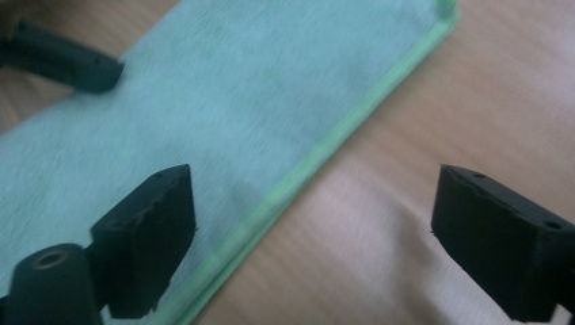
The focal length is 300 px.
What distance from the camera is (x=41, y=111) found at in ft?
0.46

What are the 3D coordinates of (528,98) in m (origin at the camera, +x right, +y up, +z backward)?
(0.110, 0.029, -0.133)

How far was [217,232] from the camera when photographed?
0.371 ft

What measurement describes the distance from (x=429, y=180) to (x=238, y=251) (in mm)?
82

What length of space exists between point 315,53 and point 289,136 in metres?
0.04

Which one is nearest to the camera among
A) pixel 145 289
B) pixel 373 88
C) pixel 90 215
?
pixel 145 289

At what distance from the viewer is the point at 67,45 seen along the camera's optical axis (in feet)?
0.42

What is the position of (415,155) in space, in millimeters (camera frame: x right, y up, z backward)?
(55, 3, -126)

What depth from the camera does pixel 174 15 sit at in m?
0.15

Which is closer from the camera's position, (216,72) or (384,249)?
(384,249)

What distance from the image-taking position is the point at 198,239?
0.344 ft

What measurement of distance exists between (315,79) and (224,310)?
10.3 cm

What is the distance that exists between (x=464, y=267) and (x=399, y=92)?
0.09 metres

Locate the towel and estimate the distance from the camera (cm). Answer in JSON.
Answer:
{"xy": [238, 88], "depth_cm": 13.9}

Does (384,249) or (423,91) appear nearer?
(384,249)

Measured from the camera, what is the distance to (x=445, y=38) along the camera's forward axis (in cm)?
15.2

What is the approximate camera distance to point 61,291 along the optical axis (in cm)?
5.1

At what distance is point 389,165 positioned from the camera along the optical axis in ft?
0.41
